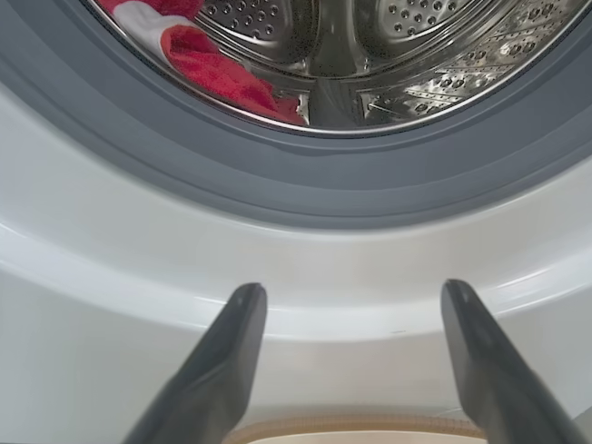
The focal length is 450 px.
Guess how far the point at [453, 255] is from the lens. 24 cm
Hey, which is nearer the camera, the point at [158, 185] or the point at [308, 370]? The point at [158, 185]
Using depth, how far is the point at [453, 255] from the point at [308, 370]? 13 cm
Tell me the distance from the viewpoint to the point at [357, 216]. 24 cm
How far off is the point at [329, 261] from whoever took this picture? 26 cm
